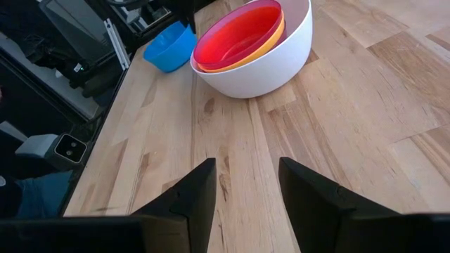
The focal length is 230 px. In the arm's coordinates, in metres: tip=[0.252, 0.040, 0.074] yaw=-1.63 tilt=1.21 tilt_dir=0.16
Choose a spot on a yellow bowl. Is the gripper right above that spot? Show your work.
Yellow bowl: pixel (273, 42)
Where the gripper would land: (304, 232)
Offset right in the image ≈ 0.025 m (measured in the arm's xy plane; from this camera angle, the point appears left of the landing spot)
Offset up in the image ≈ 0.168 m
Image right, in the arm's axes = (cos(yaw), sin(yaw)) = (cos(-1.63), sin(-1.63)) = (-0.059, -0.998)
Image up, in the arm's axes = (-sin(yaw), cos(yaw)) = (0.998, -0.059)
Move = offset right × image right + offset up × image up = 0.025 × (-0.059, -0.998) + 0.168 × (0.998, -0.059) = (0.166, -0.035) m
Goal = tip + move = (0.252, 0.040) + (0.166, -0.035) = (0.418, 0.005) m
Length of the move = √(0.166² + (-0.035)²) = 0.170 m
Lined up (within 0.02 m)? 0.170 ≥ 0.02, so no
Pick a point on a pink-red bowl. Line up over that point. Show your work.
Pink-red bowl: pixel (235, 39)
Where the gripper would land: (304, 232)
Offset right in the image ≈ -0.025 m
Offset up in the image ≈ 0.267 m
Image right, in the arm's axes = (cos(yaw), sin(yaw)) = (cos(-1.63), sin(-1.63)) = (-0.059, -0.998)
Image up, in the arm's axes = (-sin(yaw), cos(yaw)) = (0.998, -0.059)
Move = offset right × image right + offset up × image up = -0.025 × (-0.059, -0.998) + 0.267 × (0.998, -0.059) = (0.268, 0.009) m
Goal = tip + move = (0.252, 0.040) + (0.268, 0.009) = (0.520, 0.049) m
Length of the move = √(0.268² + 0.009²) = 0.268 m
Already lined up (within 0.02 m)? 0.268 ≥ 0.02, so no
